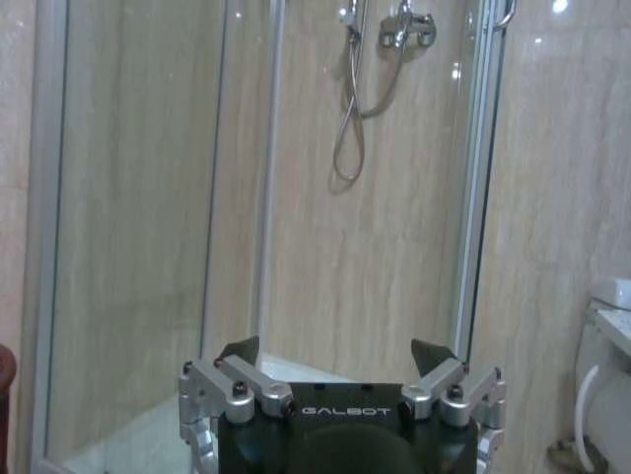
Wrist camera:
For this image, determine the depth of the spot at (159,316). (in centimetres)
About 56.2 centimetres.
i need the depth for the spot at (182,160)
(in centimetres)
About 55.0 centimetres.
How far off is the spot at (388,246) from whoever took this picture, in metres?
About 1.228 metres.
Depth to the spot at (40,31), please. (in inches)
About 23.4 inches.
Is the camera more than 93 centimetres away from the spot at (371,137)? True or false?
True.
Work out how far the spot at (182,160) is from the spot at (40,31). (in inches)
About 13.4 inches.
